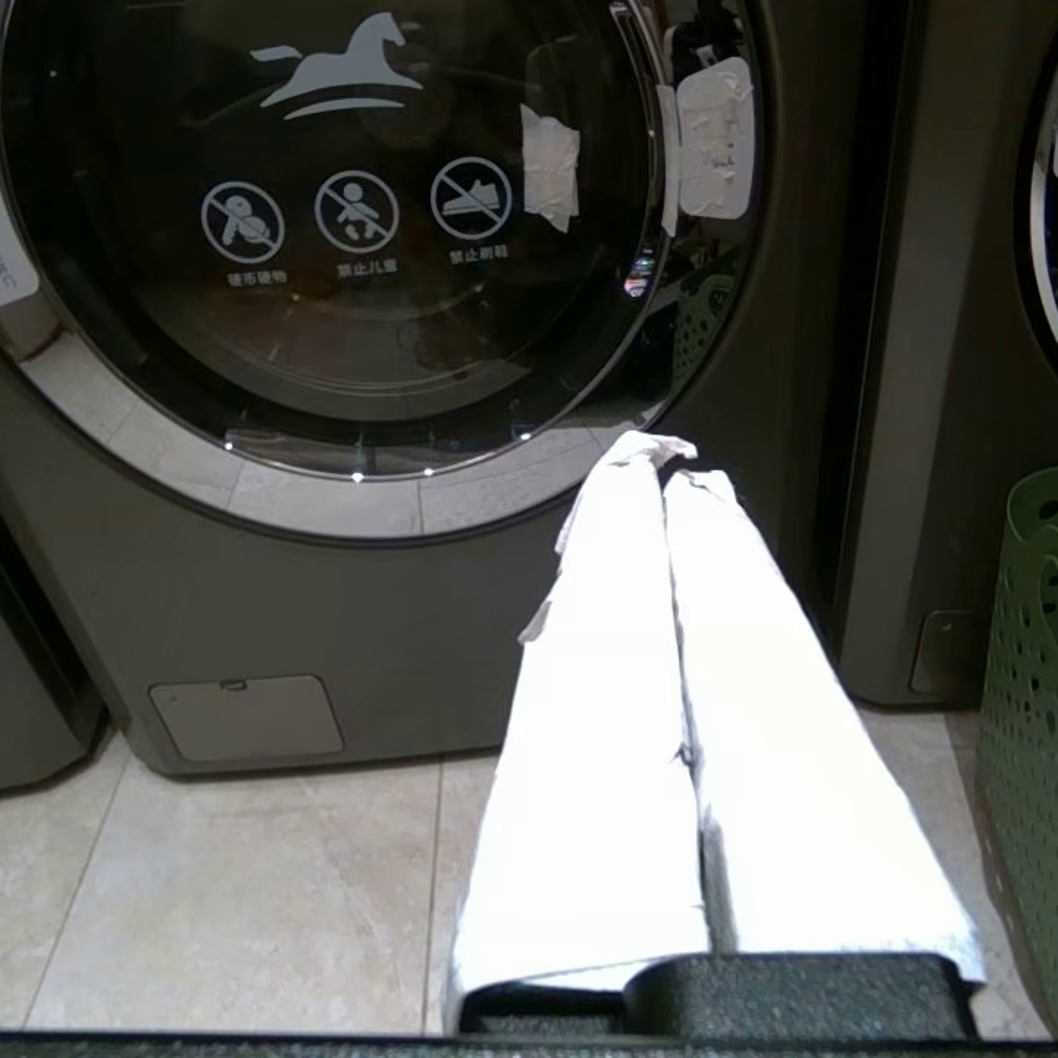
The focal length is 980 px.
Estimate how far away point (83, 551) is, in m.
0.77
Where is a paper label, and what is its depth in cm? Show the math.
Position in the image: (719, 115)
Endpoints: (715, 66), (721, 218)
Size in the image = √((721 - 715)² + (218 - 66)²) = 152 px
Actual size ≈ 9.3 cm
Distance from the camera = focal length · actual size / size in the image = 980 · 9.3 / 152 = 60.0 cm
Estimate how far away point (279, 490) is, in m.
0.75
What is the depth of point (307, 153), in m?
0.61
